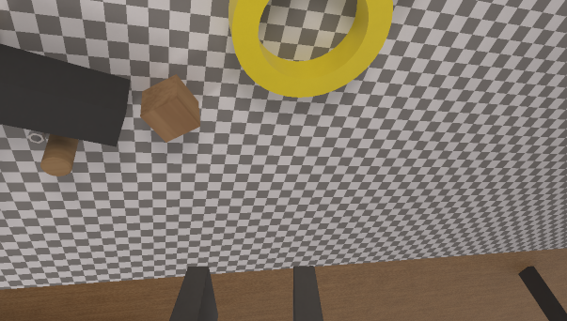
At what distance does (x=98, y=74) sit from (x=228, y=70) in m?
0.092

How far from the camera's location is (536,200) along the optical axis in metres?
0.548

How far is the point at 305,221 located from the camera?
468 millimetres

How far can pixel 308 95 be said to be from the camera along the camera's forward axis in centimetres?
29.5

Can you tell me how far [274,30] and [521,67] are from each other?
239mm

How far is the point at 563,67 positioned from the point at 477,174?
152mm

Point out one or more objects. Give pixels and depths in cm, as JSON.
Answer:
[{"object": "block", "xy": [170, 109], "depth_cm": 27.1}, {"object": "cylinder", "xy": [59, 155], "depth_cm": 28.2}]

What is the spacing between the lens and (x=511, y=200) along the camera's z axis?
533mm

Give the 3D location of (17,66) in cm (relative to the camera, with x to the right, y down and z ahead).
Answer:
(-16.6, -5.9, 23.9)

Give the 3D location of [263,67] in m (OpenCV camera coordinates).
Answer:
(-0.014, -0.066, 0.268)

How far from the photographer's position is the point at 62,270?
0.442 meters

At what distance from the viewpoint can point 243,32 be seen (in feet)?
0.809

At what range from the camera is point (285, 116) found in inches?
13.30

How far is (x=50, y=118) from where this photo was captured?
249 mm
